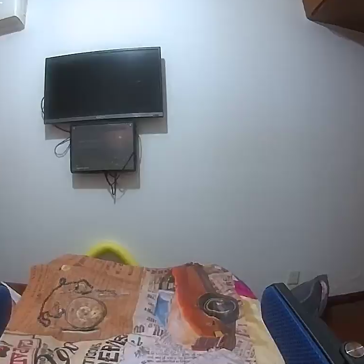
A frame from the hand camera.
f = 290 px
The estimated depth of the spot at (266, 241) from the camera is 1.80 meters.
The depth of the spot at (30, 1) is 1.65 meters.
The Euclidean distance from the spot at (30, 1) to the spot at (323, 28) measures 2.12 meters.
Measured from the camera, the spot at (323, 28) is 1.77 meters away.
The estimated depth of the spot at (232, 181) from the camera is 1.77 meters.
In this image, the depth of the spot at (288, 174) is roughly 1.78 meters.
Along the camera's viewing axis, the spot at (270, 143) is 1.77 meters out.
